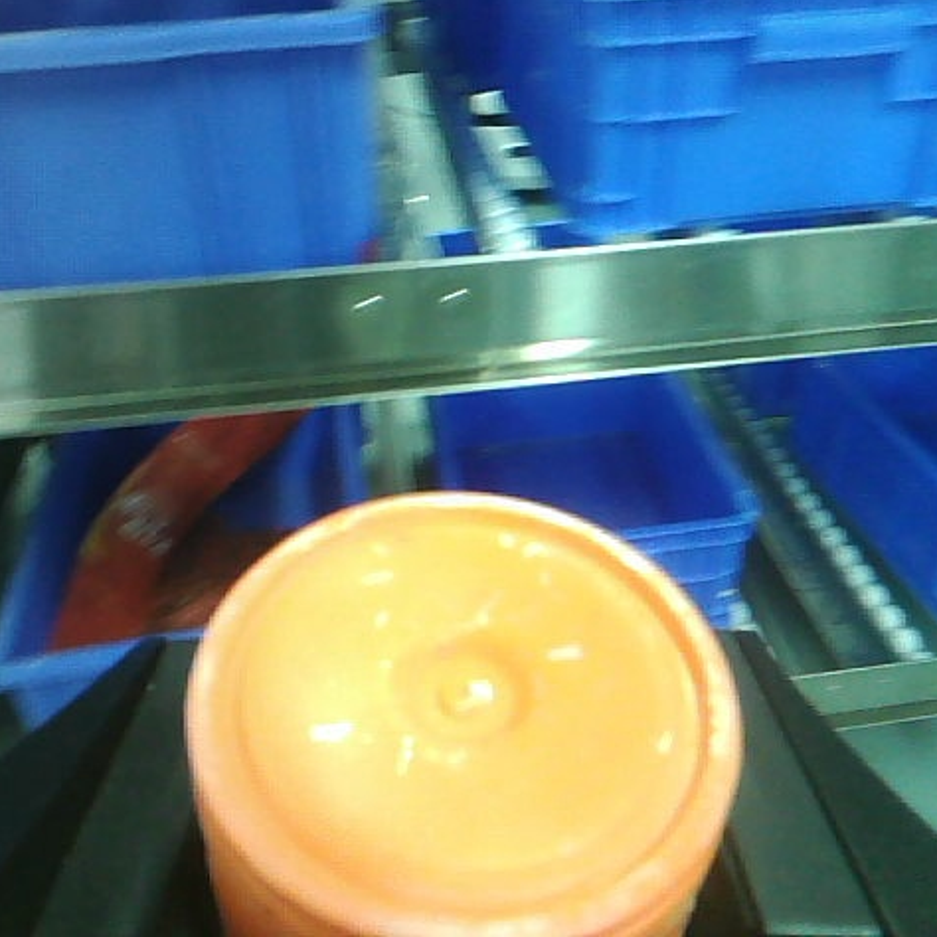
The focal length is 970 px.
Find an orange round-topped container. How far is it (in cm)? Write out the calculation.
Location: (463, 681)
Edges: (186, 714), (740, 714)
Size in the image = 740 - 186 = 554 px
True size: about 4.8 cm
Depth = focal length * true size / size in the image = 970 * 4.8 / 554 = 8.4 cm
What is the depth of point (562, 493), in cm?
119.5
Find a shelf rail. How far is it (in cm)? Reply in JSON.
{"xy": [459, 325], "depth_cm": 63.8}
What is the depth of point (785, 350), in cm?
65.9
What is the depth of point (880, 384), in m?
1.28
